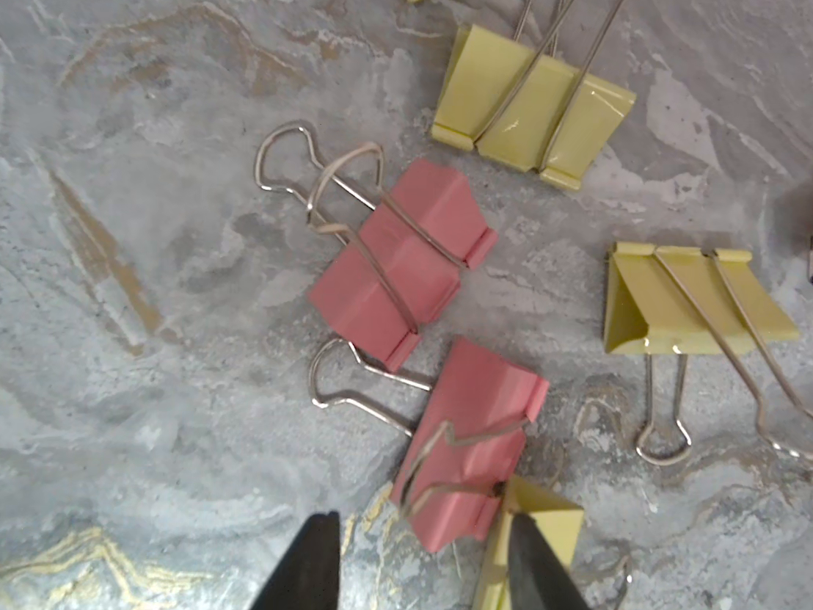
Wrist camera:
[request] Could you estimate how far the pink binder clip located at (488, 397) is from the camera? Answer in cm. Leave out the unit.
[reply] 14.0
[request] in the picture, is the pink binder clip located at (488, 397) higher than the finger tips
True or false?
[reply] true
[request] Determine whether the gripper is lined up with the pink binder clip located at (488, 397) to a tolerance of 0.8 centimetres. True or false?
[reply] false
